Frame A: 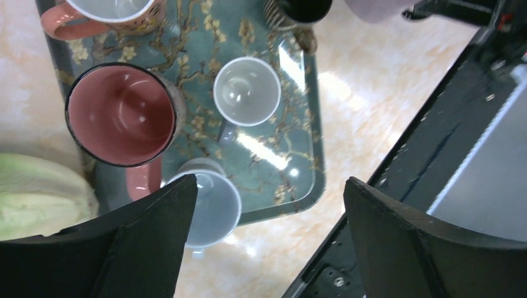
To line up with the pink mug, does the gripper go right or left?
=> Left.
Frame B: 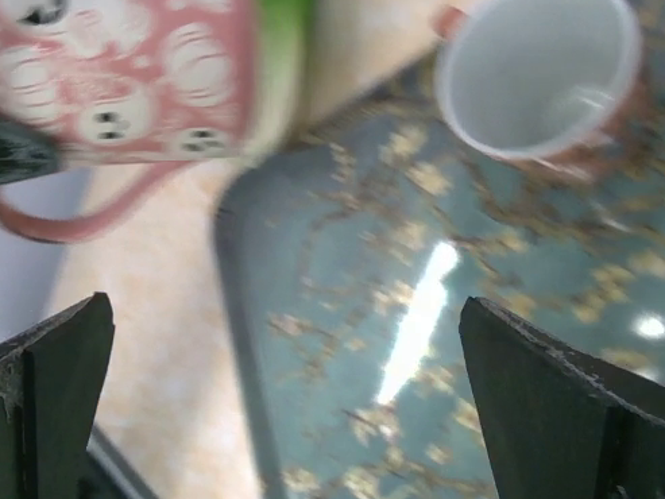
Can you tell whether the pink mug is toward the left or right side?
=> Left.
